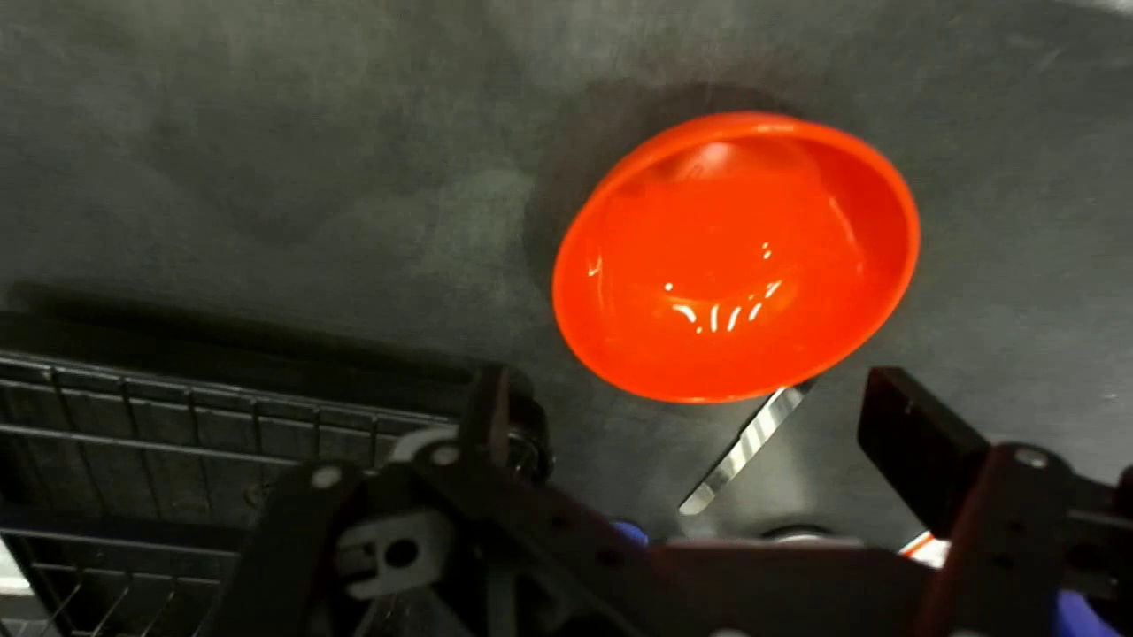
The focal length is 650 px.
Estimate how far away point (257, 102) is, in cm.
24.6
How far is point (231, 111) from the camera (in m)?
0.248
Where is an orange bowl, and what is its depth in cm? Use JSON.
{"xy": [736, 261], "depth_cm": 29.1}
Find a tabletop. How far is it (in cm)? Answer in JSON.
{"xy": [355, 187], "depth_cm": 27.1}
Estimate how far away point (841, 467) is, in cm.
41.5
